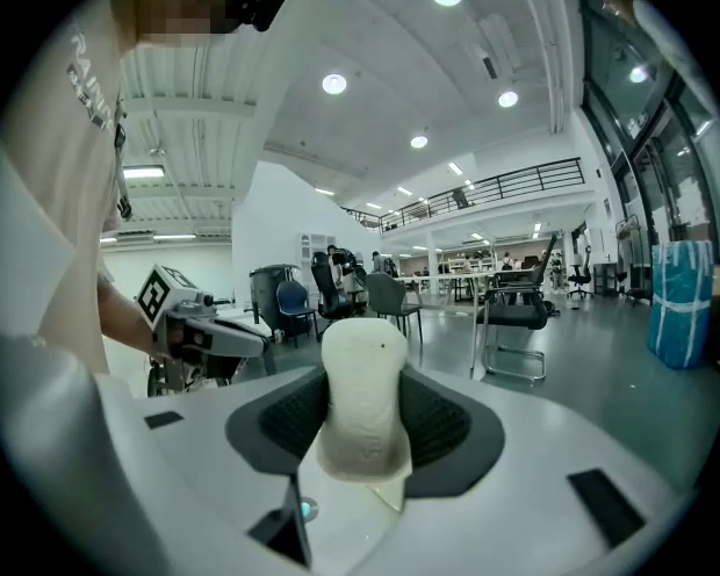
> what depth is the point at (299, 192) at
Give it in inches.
Its depth is about 144.1 in.
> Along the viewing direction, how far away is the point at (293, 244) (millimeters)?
About 3542 mm.
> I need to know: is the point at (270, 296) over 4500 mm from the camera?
no
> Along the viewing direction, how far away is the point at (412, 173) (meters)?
6.415 m or so.
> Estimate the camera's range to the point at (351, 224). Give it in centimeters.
The depth is 475.8 cm.
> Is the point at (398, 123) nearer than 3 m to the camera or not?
no
